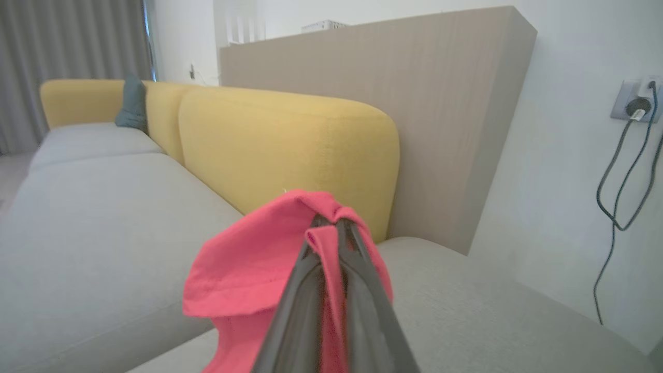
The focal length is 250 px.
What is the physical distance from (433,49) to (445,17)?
0.07 meters

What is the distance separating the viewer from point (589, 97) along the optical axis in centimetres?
59.0

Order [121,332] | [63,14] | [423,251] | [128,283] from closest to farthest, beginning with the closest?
[121,332] < [128,283] < [423,251] < [63,14]

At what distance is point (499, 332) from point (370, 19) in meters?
1.09

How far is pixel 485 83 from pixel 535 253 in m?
0.55

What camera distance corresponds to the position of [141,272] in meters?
0.47

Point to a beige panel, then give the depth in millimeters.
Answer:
(414, 93), 665 millimeters

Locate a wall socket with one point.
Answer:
(634,101)

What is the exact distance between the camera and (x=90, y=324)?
1.238ft

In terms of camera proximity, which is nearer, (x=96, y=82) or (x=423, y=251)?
(x=423, y=251)

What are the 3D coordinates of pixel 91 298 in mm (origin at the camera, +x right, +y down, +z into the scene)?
(-405, 170, 408)

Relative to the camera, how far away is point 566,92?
621mm

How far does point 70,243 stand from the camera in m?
0.52

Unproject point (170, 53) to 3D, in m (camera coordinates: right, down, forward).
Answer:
(-1.423, -1.279, 2.174)

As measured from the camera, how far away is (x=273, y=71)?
1114 mm

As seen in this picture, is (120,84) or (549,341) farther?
(120,84)

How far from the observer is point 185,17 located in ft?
5.72

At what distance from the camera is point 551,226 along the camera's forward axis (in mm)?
709

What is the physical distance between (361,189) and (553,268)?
2.108 ft
